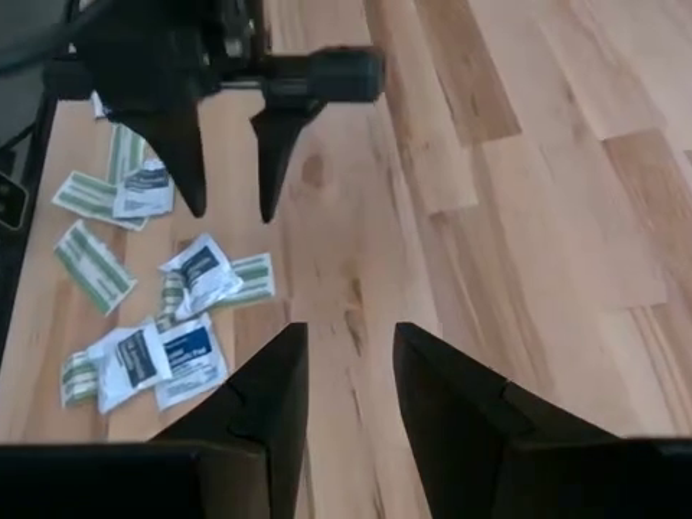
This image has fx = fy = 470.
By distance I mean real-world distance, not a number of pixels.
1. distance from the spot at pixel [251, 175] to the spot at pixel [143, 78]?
17.6 centimetres
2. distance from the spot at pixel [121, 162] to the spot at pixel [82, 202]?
4.8 centimetres
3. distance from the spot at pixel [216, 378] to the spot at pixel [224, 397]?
23.8 centimetres
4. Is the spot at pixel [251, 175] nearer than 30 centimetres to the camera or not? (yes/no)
no
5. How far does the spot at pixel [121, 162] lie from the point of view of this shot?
39.1 centimetres
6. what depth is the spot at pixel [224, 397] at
6.9 centimetres
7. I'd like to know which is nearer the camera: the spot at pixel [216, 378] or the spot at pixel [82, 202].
the spot at pixel [216, 378]
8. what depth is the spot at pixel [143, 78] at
18.7 centimetres
